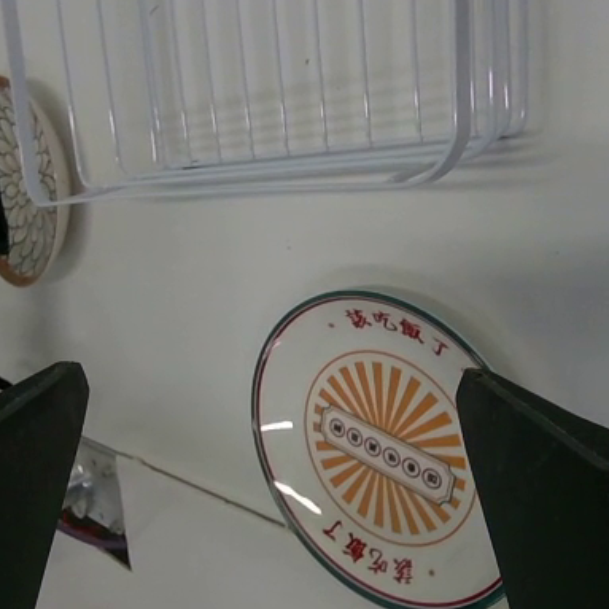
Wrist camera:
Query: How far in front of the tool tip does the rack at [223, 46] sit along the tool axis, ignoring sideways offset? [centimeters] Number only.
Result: 31.8
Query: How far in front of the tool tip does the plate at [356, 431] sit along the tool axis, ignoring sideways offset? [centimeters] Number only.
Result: 11.1
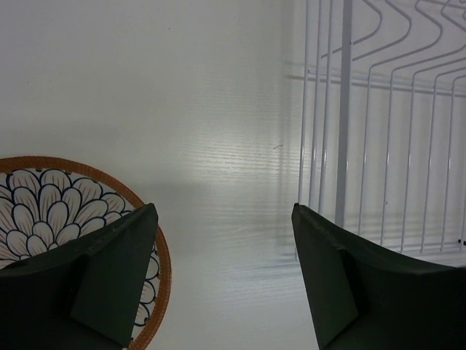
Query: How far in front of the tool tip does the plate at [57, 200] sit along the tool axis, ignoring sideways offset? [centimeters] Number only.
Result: 5.9
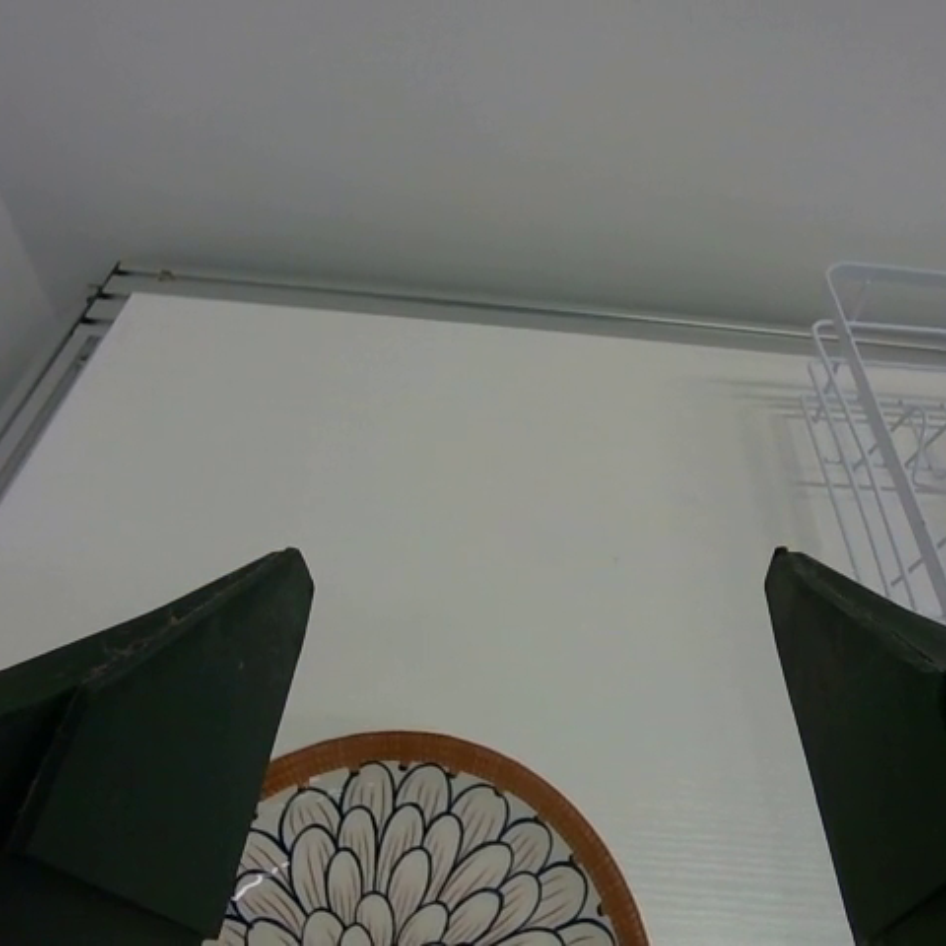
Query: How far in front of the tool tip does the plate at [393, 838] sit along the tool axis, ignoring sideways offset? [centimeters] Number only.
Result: 0.9
